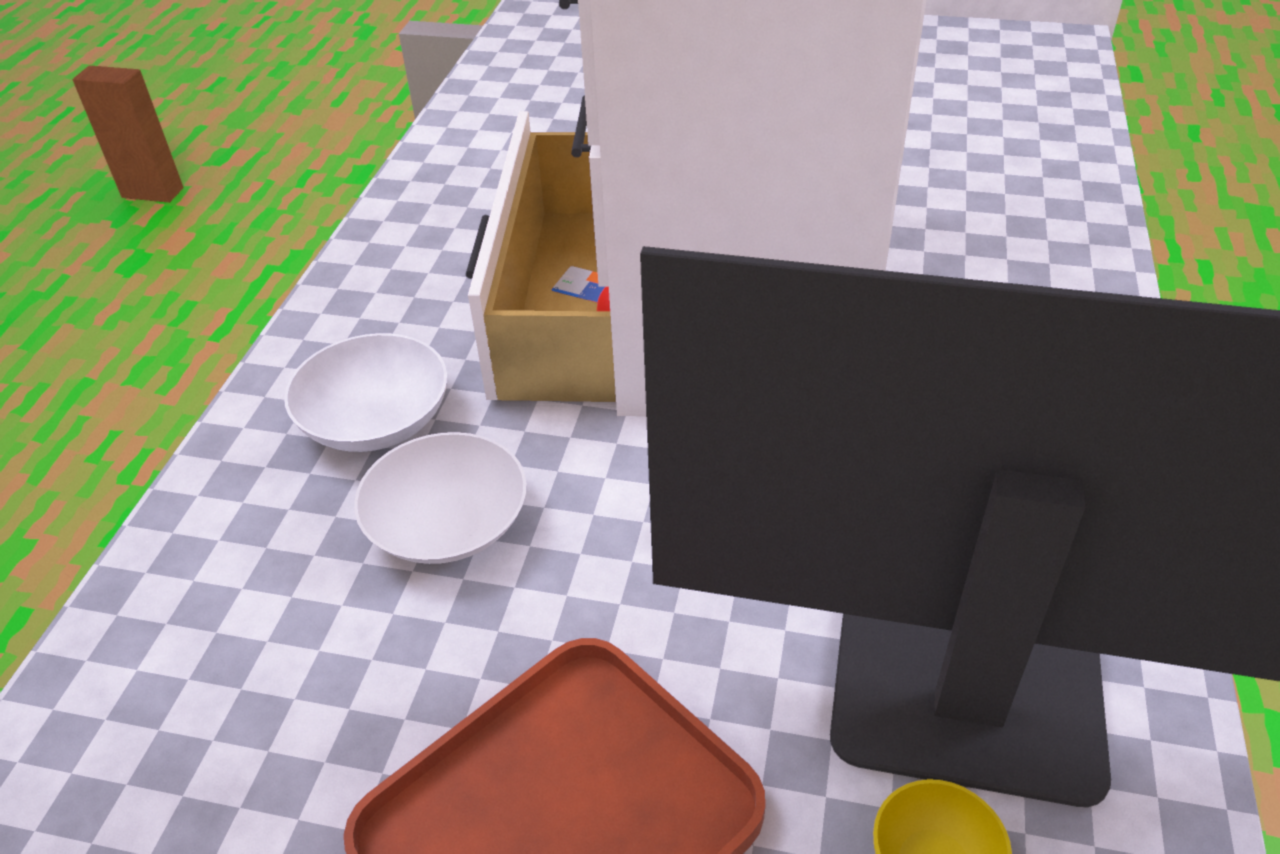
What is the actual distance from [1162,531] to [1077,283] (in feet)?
2.17

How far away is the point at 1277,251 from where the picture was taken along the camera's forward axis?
2.89 meters

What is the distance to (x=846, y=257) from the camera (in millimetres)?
1035

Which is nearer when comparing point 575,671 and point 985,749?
point 985,749

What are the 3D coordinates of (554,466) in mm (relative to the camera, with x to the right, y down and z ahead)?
(-89, 41, 1145)

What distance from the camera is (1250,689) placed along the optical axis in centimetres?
196.0

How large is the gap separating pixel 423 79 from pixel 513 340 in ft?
4.11

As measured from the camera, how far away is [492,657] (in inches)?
38.51

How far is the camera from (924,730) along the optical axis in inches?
35.51

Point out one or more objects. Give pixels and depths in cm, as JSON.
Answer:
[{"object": "monitor", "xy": [968, 495], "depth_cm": 76.6}]

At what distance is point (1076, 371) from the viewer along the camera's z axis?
67.3cm

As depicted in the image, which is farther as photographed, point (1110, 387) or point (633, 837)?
point (633, 837)

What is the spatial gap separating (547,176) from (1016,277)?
60.3cm

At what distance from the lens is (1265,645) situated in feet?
2.64

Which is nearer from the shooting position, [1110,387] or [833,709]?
[1110,387]

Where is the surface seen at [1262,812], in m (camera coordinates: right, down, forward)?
(1.015, 0.629, 1.797)

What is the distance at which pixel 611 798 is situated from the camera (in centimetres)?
87.6

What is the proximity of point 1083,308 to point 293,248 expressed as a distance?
2.73 metres
